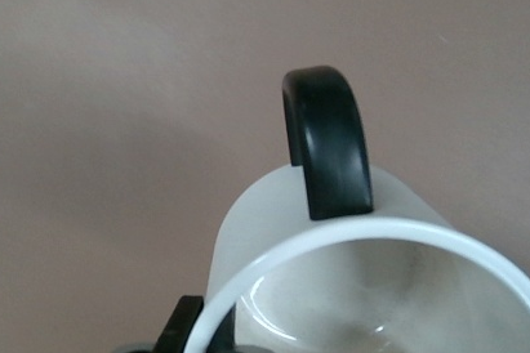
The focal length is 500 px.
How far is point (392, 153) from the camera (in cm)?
41.9
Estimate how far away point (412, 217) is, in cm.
12.2
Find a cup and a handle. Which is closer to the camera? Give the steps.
Cup: at (339, 271), depth ≈ 20.5 cm
Handle: at (325, 134), depth ≈ 12.5 cm
Compare the depths: 12.5 < 20.5
Closer to the camera: handle
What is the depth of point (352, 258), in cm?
20.4
